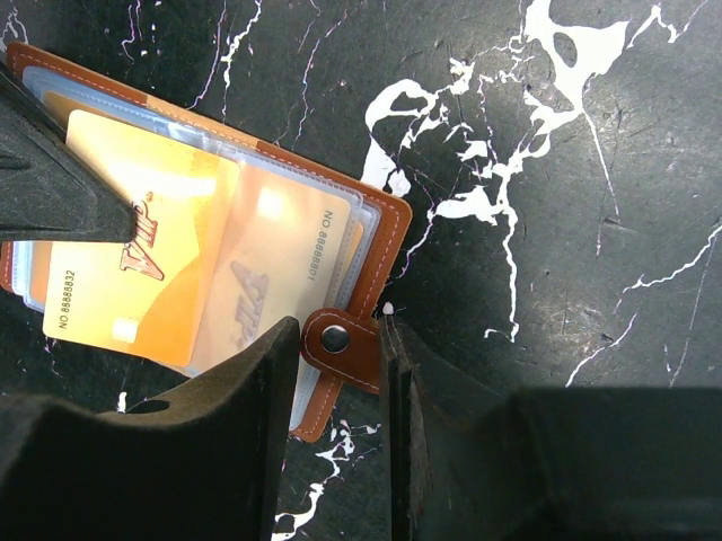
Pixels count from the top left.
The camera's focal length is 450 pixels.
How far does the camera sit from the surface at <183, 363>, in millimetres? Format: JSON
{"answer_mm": 174}
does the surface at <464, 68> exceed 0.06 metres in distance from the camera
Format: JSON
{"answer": true}
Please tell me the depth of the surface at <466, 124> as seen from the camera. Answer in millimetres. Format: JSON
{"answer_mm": 133}
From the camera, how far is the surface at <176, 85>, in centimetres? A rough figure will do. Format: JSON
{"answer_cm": 15}
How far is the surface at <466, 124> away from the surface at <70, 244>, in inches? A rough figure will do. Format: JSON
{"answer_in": 6}
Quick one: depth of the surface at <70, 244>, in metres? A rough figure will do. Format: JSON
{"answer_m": 0.16}
